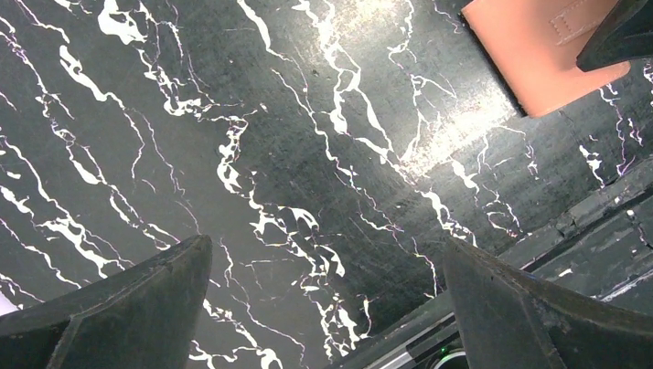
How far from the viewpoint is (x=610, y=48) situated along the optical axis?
24.3 centimetres

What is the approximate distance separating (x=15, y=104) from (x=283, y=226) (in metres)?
0.251

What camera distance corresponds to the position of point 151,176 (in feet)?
1.143

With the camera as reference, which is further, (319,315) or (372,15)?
(319,315)

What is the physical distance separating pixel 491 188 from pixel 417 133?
0.083 m

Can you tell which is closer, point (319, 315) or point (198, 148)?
point (198, 148)

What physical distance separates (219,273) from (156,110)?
0.509 ft

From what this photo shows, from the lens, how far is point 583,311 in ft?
0.246

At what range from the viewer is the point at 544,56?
29.5 cm

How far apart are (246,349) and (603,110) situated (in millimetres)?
388

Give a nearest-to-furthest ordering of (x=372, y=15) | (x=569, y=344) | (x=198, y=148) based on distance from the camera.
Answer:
(x=569, y=344) → (x=372, y=15) → (x=198, y=148)

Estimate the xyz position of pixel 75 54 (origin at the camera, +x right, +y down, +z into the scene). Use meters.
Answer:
(-0.206, -0.107, 0.328)

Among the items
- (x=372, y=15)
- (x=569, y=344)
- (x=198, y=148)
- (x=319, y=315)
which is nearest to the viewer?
(x=569, y=344)

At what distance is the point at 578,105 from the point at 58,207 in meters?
0.463

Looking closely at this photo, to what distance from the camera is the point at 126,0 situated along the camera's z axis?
0.318 m

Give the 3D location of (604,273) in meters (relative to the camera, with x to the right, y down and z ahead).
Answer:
(0.261, 0.084, 0.362)

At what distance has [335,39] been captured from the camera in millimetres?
322

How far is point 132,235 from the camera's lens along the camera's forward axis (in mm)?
360

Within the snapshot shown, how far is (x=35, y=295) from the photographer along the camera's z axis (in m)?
0.375

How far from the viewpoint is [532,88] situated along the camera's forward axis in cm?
30.9

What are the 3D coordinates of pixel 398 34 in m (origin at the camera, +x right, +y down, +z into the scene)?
(0.058, -0.121, 0.320)

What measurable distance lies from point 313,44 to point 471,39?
0.128 m
